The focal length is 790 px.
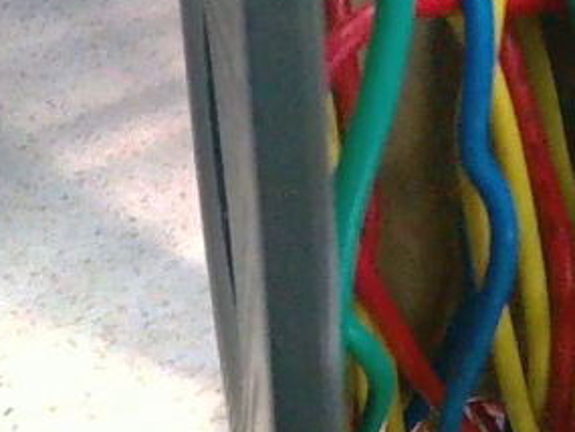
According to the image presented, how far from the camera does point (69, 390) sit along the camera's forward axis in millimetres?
433

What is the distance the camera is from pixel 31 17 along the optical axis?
0.504m

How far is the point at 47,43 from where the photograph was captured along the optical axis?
506 mm

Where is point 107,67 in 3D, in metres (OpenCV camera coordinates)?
(-0.121, -0.099, 0.537)

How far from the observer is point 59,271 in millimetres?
455

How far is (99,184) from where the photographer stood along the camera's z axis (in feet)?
1.631

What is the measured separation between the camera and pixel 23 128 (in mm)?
471

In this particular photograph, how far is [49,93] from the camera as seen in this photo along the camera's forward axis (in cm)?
49.4

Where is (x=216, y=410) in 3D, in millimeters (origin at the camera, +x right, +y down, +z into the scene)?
(-45, 126, 501)

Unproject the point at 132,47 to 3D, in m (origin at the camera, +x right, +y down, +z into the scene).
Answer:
(-0.109, -0.117, 0.559)

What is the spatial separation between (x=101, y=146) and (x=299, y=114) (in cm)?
47.7

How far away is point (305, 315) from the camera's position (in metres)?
0.051

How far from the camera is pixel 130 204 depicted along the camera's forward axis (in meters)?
0.509
